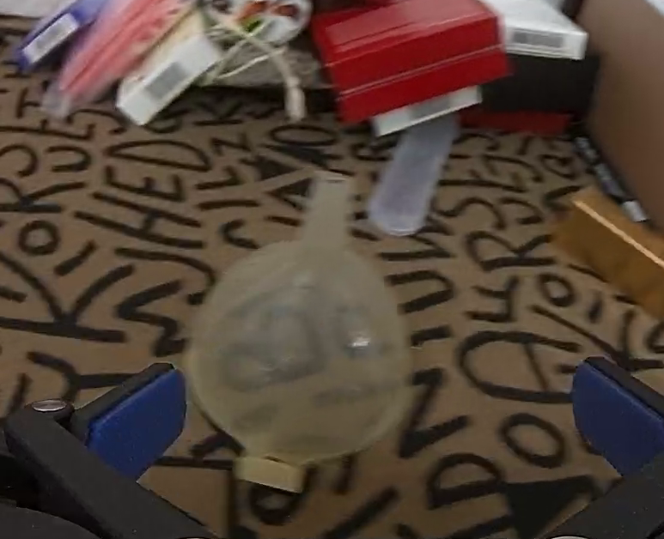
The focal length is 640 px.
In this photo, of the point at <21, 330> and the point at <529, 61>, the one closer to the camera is the point at <21, 330>.
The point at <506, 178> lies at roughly 38.5 centimetres from the camera.
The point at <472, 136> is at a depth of 41.8 centimetres.
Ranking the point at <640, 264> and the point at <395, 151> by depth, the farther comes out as the point at <395, 151>.
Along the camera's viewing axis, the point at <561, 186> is 39.2 centimetres out.
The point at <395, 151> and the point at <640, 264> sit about 15.3 centimetres from each other.
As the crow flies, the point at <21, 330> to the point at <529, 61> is 33.5 centimetres.
